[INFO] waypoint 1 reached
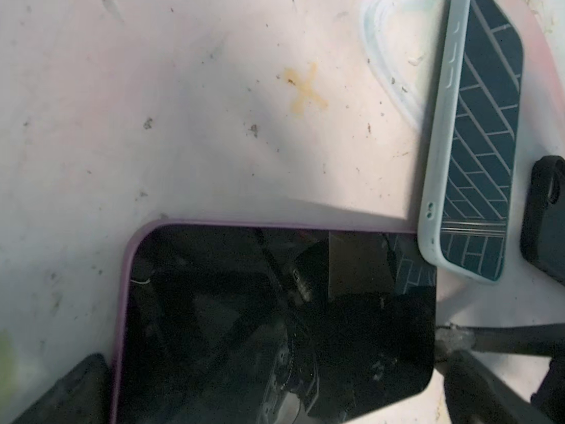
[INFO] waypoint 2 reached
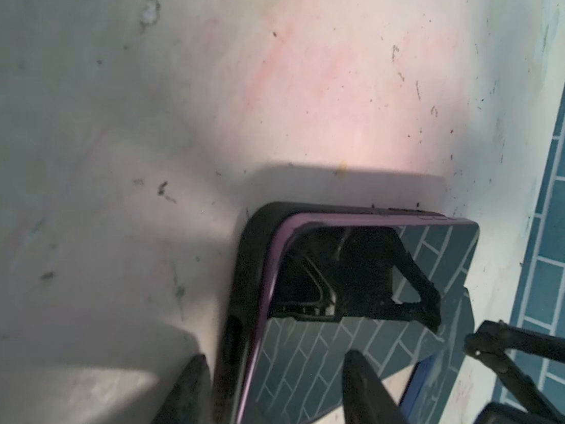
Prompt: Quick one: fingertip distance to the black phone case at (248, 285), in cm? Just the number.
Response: 2.2

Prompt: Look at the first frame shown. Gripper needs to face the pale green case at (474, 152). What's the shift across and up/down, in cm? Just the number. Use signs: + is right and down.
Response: (11.1, -1.2)

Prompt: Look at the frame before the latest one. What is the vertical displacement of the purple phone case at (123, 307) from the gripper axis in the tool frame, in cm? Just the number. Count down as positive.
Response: -1.0

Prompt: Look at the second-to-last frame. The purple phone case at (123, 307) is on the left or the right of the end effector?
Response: left

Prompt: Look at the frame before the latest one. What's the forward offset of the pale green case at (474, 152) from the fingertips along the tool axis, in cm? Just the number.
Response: 10.7

